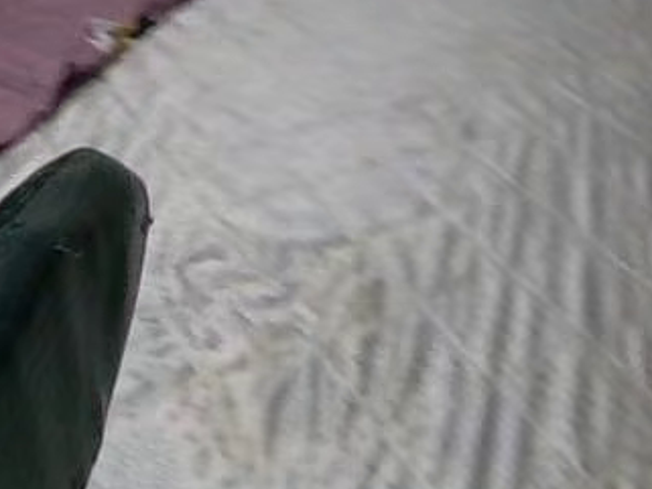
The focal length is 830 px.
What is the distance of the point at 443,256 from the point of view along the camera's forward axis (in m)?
0.727

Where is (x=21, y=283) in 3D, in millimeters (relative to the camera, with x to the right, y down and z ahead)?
(-25, 3, 70)

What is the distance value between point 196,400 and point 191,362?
0.038 m

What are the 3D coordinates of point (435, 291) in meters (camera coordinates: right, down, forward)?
(0.091, 0.038, 0.692)

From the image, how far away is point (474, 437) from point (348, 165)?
341mm

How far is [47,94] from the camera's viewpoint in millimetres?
900

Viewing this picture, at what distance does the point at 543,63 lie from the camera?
1019mm

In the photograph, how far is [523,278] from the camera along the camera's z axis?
2.314 feet

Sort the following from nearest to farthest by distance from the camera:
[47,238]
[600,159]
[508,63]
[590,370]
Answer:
1. [47,238]
2. [590,370]
3. [600,159]
4. [508,63]

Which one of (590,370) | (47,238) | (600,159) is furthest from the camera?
(600,159)

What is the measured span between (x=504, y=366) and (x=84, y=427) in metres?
0.572

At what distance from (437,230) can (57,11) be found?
0.596 metres

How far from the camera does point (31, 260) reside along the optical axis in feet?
0.237

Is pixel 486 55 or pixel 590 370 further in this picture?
pixel 486 55

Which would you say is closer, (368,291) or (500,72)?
(368,291)

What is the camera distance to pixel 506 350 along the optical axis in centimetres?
64.3

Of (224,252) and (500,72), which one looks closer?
(224,252)

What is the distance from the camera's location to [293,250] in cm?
72.8

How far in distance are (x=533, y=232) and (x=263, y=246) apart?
246 mm

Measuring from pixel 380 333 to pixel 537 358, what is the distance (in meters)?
0.120

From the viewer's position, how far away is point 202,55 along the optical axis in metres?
1.009

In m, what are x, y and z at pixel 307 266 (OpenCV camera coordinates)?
(-0.015, 0.018, 0.712)

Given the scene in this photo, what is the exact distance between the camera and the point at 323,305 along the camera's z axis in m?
0.677
